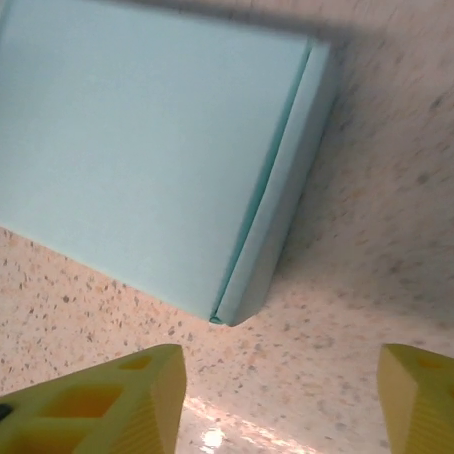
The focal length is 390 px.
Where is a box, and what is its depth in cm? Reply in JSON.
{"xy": [141, 139], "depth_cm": 14.7}
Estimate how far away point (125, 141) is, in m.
0.149
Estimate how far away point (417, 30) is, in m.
0.164
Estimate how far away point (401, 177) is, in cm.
16.0
